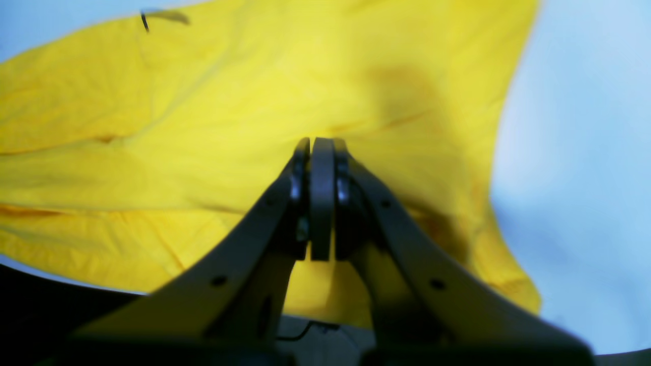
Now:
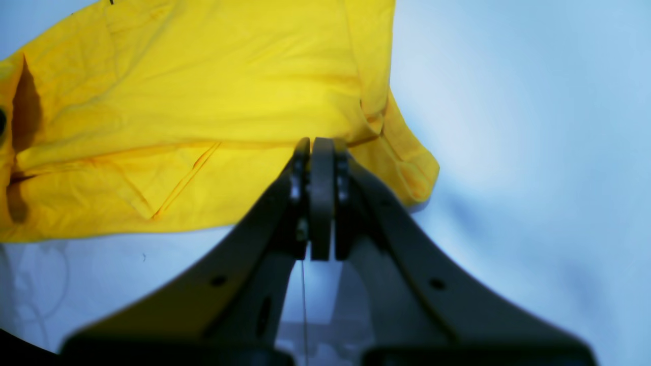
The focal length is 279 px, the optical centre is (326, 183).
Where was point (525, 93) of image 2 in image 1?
out of view
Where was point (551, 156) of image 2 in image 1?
[563, 40]
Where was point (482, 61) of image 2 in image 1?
out of view
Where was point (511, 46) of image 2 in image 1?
out of view
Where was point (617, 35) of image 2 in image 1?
out of view
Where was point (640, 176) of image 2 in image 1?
out of view
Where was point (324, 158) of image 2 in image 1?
on the gripper
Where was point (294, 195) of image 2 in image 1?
on the gripper
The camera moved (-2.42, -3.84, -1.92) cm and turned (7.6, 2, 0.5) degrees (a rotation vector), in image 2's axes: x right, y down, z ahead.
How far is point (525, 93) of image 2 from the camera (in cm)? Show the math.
Same point in image 1: out of view, so can't triangulate
Depth by eye ≈ 17.8 cm
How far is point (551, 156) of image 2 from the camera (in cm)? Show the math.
Same point in image 1: (563, 40)
Lens distortion: small
Without the rotation = (563, 40) rotated by (-7.6, -2, -0.5) degrees = (533, 85)
Disparity in y = 85 − 156 = -71 px
Pixels from centre = 85 − 183 = -98 px
Depth = (focal length × move down − pixels from centre × move ahead) / disparity = (279 × (-3.84) − (-98) × (-1.92)) / (-71) = (-1071.36 − 188.16) / (-71) = -1259.52 / (-71) = 17.7 cm
